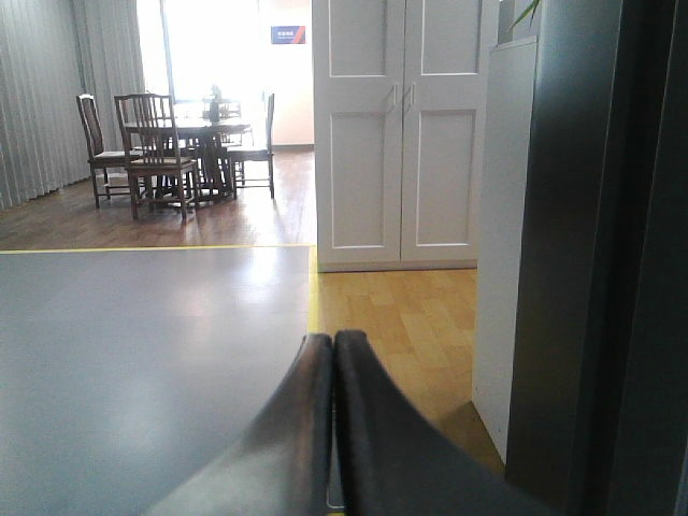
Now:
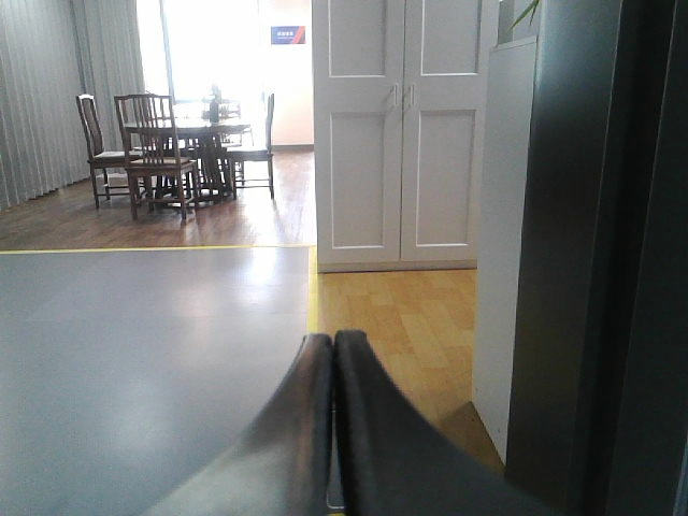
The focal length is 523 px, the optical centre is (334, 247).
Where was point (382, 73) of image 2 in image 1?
[382, 73]
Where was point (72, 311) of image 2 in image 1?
[72, 311]
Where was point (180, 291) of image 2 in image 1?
[180, 291]
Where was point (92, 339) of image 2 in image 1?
[92, 338]
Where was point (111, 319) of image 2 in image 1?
[111, 319]
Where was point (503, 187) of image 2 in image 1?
[503, 187]
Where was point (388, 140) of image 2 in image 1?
[388, 140]
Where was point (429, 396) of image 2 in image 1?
[429, 396]
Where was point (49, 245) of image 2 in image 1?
[50, 245]
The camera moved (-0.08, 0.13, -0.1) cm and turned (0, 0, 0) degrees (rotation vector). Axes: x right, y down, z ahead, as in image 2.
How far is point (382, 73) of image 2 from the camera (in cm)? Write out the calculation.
Same point in image 1: (382, 73)
Lens distortion: small
Corrected for the turn = (382, 73) rotated by (0, 0, 0) degrees = (382, 73)
Shift in x = 382 - 382 = 0 px, too small to triangulate
Depth by eye ≈ 242.3 cm
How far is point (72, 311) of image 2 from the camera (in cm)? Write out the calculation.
Same point in image 1: (72, 311)
Lens distortion: small
Corrected for the turn = (72, 311) rotated by (0, 0, 0) degrees = (72, 311)
Shift in x = 72 - 72 = 0 px, too small to triangulate
Depth by eye ≈ 241.0 cm
